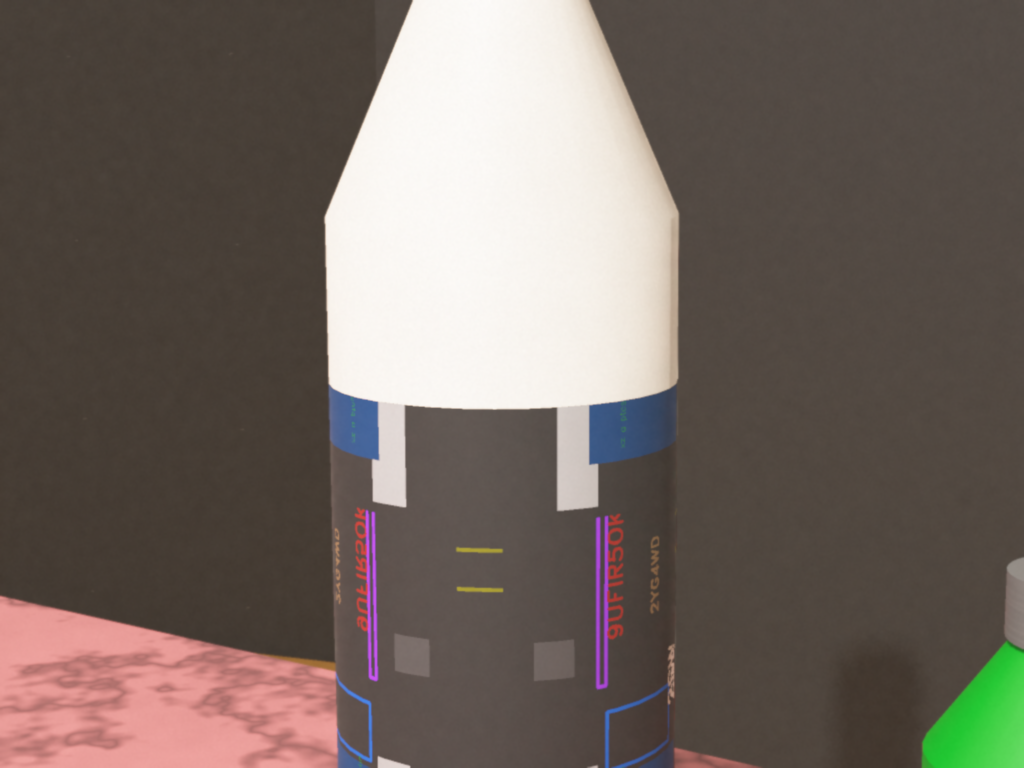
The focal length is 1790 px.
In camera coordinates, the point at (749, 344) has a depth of 0.88 m.
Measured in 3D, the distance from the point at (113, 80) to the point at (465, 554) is 2.94 m.
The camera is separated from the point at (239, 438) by 3.18 m.
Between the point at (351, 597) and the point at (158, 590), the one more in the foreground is the point at (351, 597).
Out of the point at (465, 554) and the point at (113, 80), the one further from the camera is the point at (113, 80).
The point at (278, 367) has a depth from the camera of 3.13 m.
